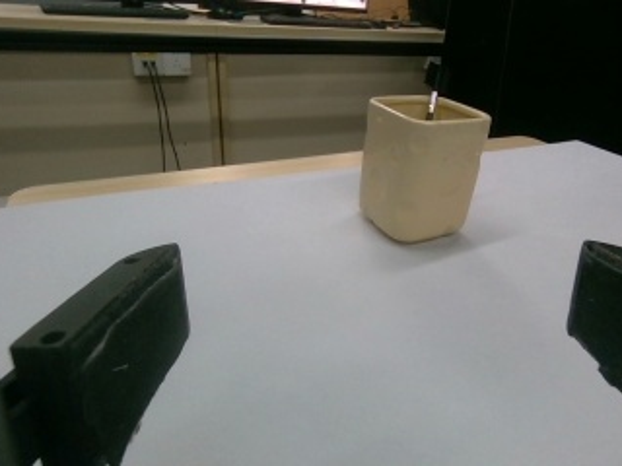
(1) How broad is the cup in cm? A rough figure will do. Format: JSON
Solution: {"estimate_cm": 10}
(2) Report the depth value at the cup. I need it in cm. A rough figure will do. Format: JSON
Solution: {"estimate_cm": 32}
